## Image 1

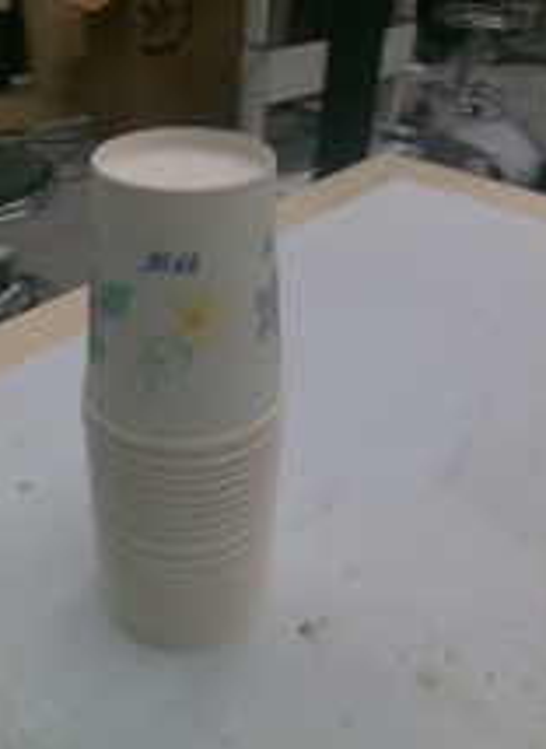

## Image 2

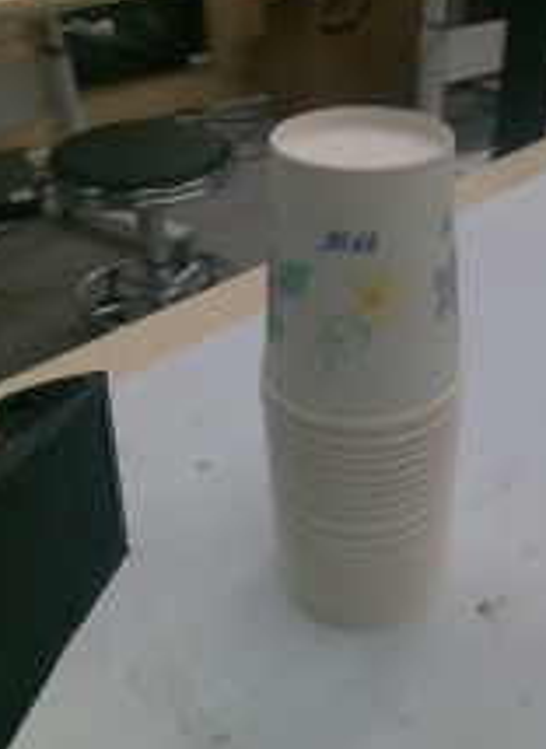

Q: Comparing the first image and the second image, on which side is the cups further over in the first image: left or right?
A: left
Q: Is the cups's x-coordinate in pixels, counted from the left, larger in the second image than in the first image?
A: yes
